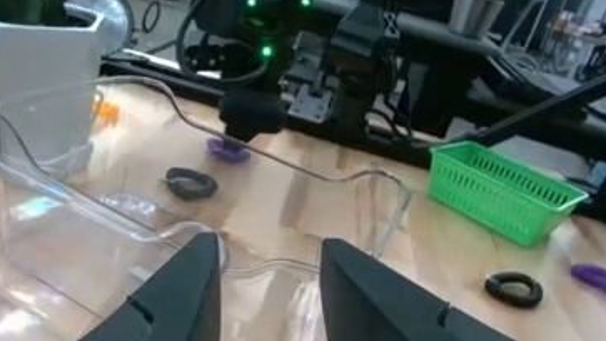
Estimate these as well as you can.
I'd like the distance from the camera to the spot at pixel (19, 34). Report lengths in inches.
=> 15.1 in.
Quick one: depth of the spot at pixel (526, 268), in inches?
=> 21.2 in.
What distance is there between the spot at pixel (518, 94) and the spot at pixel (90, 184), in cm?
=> 75.6 cm.
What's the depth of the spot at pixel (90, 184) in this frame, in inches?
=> 15.6 in.
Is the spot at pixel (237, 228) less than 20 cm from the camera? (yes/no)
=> No.
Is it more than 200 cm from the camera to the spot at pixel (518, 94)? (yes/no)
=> No.
